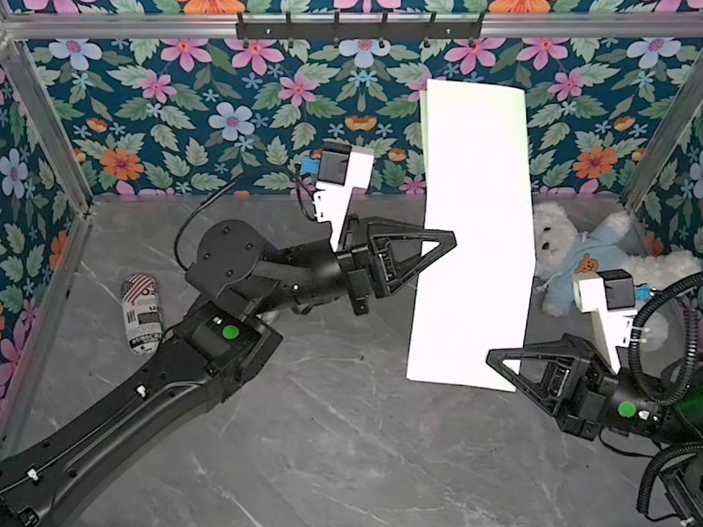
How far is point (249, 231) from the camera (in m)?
0.475
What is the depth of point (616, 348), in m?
0.530
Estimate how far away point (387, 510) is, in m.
0.832
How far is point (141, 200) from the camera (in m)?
1.265
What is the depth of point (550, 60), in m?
1.018
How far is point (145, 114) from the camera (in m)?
1.108
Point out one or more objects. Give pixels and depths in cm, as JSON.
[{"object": "black hook rail", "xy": [289, 30], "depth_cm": 94.1}]
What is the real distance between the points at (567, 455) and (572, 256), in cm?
34.0
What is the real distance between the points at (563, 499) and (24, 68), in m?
1.112
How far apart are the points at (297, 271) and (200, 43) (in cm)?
66.6
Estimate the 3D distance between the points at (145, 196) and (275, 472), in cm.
69.0
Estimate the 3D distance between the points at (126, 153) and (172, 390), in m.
0.812
